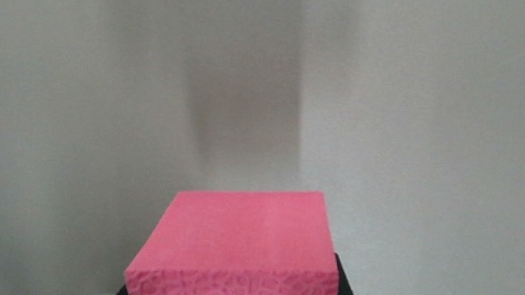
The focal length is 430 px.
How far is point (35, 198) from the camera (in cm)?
28.3
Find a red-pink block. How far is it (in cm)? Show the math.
Pixel: (233, 276)
Endpoints: (128, 288), (336, 288)
Apparent span = 336 − 128 = 208 px
Actual span ≈ 5.9 cm
Depth = focal length × actual span / apparent span = 430 × 5.9 / 208 = 12.2 cm
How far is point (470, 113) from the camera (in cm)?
25.7
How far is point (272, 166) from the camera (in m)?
0.270
